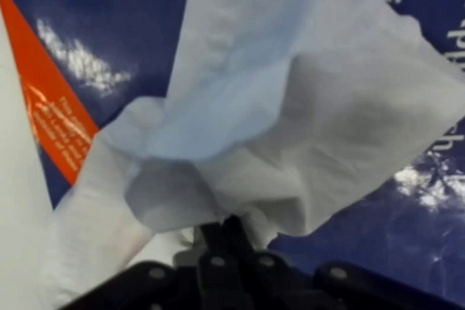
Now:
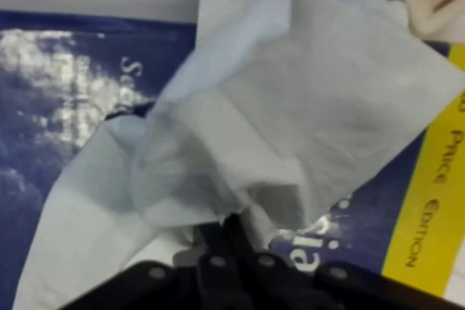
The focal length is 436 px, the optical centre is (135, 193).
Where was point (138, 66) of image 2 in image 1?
out of view
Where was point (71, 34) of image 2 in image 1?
out of view
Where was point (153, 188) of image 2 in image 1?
moved
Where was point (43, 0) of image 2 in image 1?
out of view
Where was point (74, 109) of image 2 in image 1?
out of view
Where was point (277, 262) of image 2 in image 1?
on the gripper
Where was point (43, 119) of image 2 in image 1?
out of view
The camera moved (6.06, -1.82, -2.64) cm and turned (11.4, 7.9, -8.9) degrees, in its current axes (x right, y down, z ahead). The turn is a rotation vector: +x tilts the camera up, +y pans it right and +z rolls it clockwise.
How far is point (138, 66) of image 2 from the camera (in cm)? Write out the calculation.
Match in image 1: out of view, so can't triangulate
Estimated depth ≈ 15.6 cm
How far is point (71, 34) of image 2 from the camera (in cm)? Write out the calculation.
Match in image 1: out of view, so can't triangulate
Estimated depth ≈ 15.6 cm
